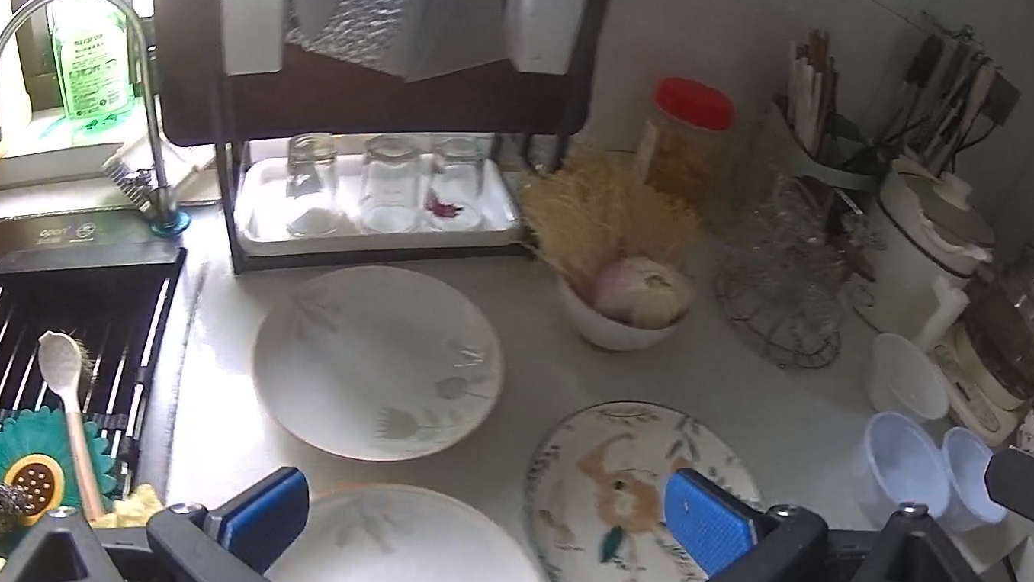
Would rotating the camera to the right push the white bowl at (923, 390) further from the centre of view? -> no
Once the photo is flipped left to right, which side of the frame holds the dish rack at (114, 308), left or right? -> right
